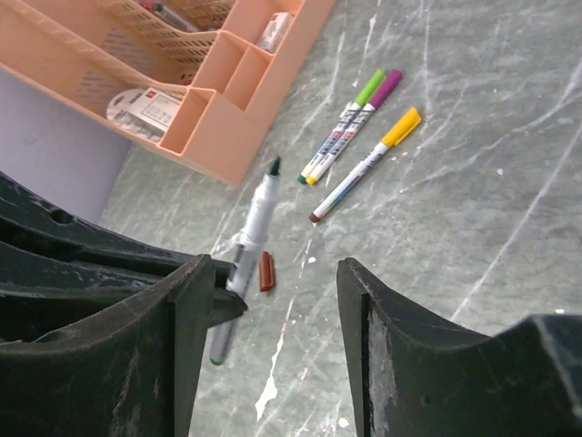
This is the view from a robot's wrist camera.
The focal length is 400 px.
> In terms of depth, which comes first from the camera: the brown cap near (266,272) or the spot at pixel (58,168)? Tell me briefly.
The nearer one is the brown cap near (266,272).
> How far from the camera would you say the spot at pixel (328,420) is, in inches? Round it. Tell me briefly.
12 inches from the camera.
> What's the depth to the spot at pixel (359,218), in inches? Round it. Tell me briefly.
Around 14 inches.
> Who is nearer to the camera, the spot at pixel (218,188) or the spot at pixel (477,291)? Tell me briefly.
The spot at pixel (477,291) is in front.
> Of the spot at pixel (506,111) and the spot at pixel (206,393), which one is farther from the camera? Tell me briefly.
the spot at pixel (206,393)
